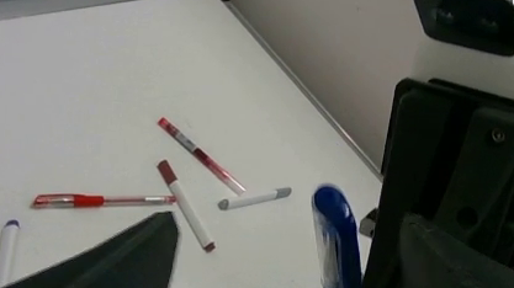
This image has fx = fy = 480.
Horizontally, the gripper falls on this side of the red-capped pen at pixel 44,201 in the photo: right
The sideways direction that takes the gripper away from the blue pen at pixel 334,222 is left.
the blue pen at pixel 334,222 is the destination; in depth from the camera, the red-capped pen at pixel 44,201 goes closer
